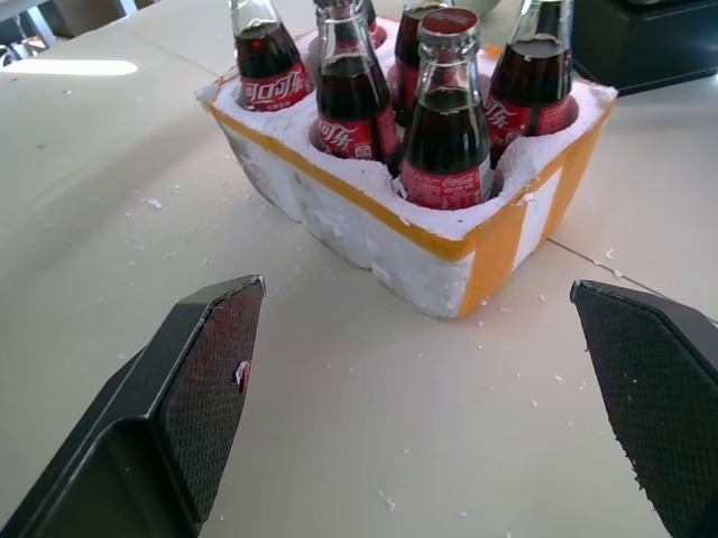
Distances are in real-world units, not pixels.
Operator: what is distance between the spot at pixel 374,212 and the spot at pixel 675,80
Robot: 43.8 centimetres
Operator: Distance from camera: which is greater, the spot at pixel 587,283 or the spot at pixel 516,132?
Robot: the spot at pixel 516,132
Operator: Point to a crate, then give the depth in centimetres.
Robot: 381,230, 25.1 centimetres
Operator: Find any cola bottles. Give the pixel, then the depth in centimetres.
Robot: 448,124, 21.1 centimetres
